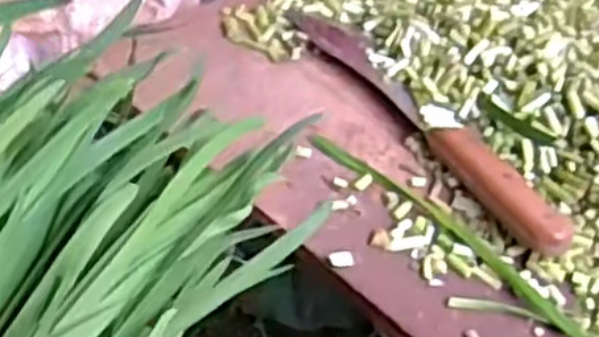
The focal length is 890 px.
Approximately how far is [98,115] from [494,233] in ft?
0.958

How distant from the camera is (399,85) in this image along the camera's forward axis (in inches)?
24.91

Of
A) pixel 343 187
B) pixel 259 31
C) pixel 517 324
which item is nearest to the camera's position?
pixel 517 324

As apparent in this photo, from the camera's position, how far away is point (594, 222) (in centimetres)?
54.9

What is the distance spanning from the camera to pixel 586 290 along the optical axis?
1.721ft

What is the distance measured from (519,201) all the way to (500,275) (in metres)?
0.047

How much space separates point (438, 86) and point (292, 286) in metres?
0.183

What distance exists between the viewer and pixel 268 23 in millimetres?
690

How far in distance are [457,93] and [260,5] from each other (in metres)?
0.183

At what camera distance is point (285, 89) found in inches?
25.55

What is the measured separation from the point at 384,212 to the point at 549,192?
0.364 feet

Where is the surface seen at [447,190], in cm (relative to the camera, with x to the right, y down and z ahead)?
(9.6, 1.5, 57.6)

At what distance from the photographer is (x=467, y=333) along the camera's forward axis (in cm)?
49.8

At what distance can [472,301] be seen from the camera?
518 millimetres

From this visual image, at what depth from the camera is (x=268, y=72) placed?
660 millimetres

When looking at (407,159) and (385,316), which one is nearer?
(385,316)

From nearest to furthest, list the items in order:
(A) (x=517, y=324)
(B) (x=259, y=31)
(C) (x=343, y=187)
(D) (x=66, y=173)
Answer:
1. (D) (x=66, y=173)
2. (A) (x=517, y=324)
3. (C) (x=343, y=187)
4. (B) (x=259, y=31)

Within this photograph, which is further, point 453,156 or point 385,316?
point 453,156

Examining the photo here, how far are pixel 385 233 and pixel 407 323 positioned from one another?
0.212 feet

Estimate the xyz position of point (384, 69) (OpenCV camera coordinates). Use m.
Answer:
(0.061, -0.071, 0.644)

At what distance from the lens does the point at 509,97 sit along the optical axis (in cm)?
60.5

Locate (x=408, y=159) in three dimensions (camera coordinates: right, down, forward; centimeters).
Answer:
(7.3, -0.6, 59.9)
